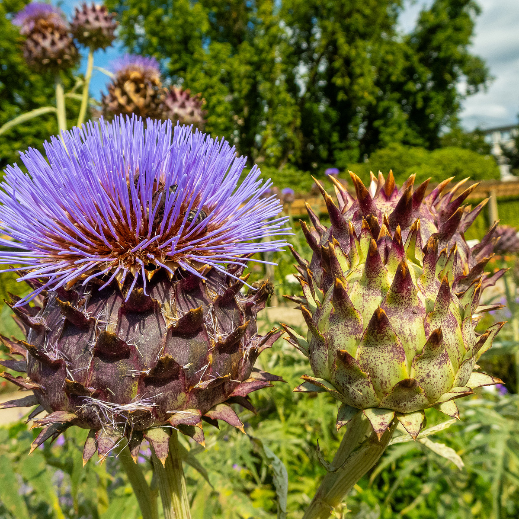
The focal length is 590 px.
**Question:** Planning a pinch grasp on the cardoon flower head near [135, 88]: how wide is it?
**Answer:** The cardoon flower head near [135, 88]: about 6.5 centimeters.

**Question:** I'm curious how long the purple florets near [136, 63] is.
**Answer:** Approximately 5.4 centimeters.

**Question:** What's the straight distance from the flower stalk near [85, 88] over to the purple florets near [136, 63]?
**Answer:** They're about 6.9 centimeters apart.

